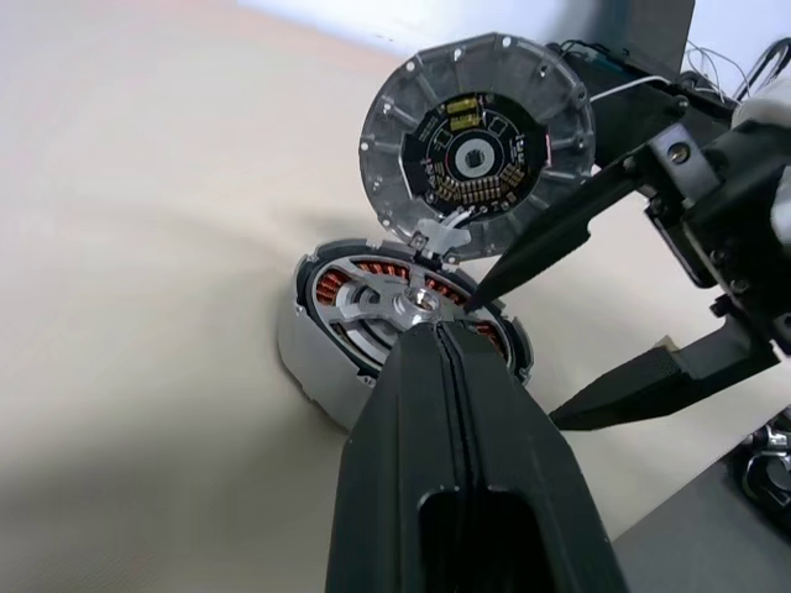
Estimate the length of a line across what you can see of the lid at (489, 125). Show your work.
True size ≈ 8.3 cm
Endpoints: (381, 221), (563, 61)
Size in the image = √((563 - 381)² + (221 - 61)²) = 242 px
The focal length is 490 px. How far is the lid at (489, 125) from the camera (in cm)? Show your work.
Distance from the camera = focal length · true size / size in the image = 490 · 8.3 / 242 = 16.8 cm
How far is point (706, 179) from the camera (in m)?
0.139
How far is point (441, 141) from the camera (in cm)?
17.1
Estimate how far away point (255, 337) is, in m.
0.180
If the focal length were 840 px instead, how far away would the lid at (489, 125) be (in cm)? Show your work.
Distance from the camera = focal length · true size / size in the image = 840 · 8.3 / 242 = 28.8 cm
